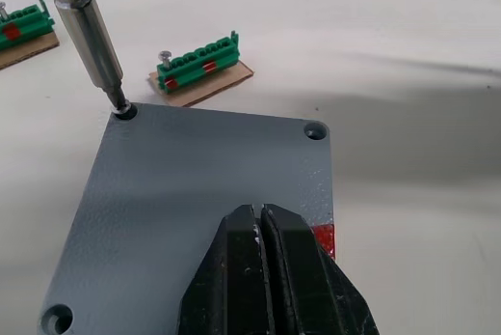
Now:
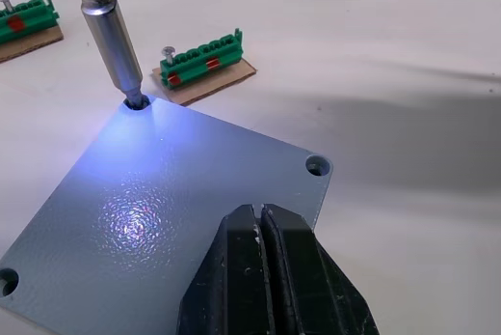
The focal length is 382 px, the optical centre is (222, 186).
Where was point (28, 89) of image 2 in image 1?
[25, 96]
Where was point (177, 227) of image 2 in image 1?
[179, 233]
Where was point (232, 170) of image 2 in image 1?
[232, 174]
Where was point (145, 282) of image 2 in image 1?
[148, 289]
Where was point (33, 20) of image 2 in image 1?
[28, 28]
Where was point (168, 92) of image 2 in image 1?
[165, 96]
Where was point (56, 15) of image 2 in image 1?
[51, 22]
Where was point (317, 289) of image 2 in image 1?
on the gripper
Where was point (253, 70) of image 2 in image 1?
[250, 73]
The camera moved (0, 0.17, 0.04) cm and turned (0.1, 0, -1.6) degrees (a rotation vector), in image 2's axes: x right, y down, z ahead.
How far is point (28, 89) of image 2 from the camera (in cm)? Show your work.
Match in image 1: (25, 96)
Lens distortion: small
With the camera's turn undone = (25, 96) rotated by (-0.1, 0, 1.6) degrees = (28, 91)
Disparity in y = 91 - 89 = 2 px, too small to triangulate
Depth ≈ 20.6 cm
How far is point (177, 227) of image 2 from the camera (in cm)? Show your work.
Match in image 1: (179, 233)
Lens distortion: small
With the camera's turn undone = (179, 233) rotated by (-0.1, 0, 1.6) degrees = (178, 232)
Disparity in y = 232 - 227 = 5 px, too small to triangulate
Depth ≈ 10.4 cm
